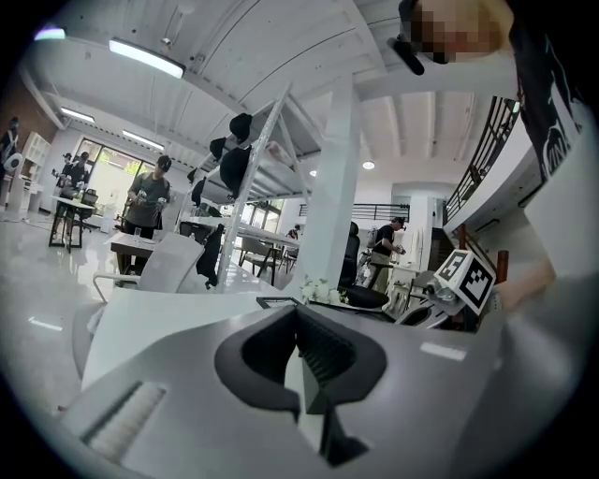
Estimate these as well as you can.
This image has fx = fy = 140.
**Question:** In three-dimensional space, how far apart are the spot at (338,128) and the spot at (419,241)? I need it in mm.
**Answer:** About 2372 mm, straight-line.

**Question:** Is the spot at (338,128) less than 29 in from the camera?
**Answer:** No

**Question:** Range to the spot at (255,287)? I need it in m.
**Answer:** 1.067 m from the camera.

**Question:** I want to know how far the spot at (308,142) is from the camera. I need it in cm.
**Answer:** Around 110.8 cm.

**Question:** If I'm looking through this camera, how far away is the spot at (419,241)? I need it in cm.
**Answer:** Its depth is about 204.2 cm.

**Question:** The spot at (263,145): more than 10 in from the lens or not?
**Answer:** Yes

